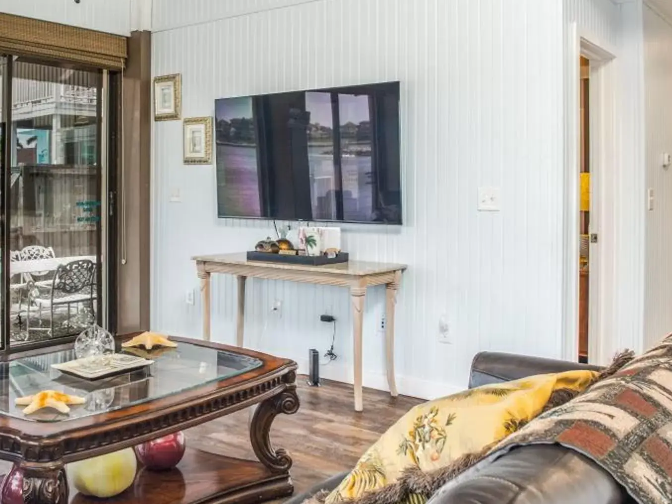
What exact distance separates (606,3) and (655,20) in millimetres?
644

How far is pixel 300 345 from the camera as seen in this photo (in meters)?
4.99

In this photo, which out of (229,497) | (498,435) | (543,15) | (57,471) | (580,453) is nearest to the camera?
(580,453)

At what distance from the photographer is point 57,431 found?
2047mm

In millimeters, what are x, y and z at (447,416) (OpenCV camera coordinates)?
(197, 300, 1441)

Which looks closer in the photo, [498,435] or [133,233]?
[498,435]

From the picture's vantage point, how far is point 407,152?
450 cm

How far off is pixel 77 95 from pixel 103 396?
367cm

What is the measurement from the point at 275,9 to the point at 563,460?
4.39 m

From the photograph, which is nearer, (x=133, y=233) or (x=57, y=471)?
(x=57, y=471)

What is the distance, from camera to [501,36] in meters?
4.15

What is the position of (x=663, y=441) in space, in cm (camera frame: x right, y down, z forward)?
(46, 27, 118)

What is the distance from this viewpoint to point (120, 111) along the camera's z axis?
5.62m

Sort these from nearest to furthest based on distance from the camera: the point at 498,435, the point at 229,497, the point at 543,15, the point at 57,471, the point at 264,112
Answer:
the point at 498,435
the point at 57,471
the point at 229,497
the point at 543,15
the point at 264,112

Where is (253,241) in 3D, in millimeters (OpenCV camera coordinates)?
(-587, -74, 5162)

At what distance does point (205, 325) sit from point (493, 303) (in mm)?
1835

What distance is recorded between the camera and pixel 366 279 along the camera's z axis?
162 inches

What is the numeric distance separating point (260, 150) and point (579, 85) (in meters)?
2.07

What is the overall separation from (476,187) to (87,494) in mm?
2670

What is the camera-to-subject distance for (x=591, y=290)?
516cm

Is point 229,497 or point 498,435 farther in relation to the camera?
point 229,497

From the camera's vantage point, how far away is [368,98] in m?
4.44

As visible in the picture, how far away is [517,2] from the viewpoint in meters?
4.09
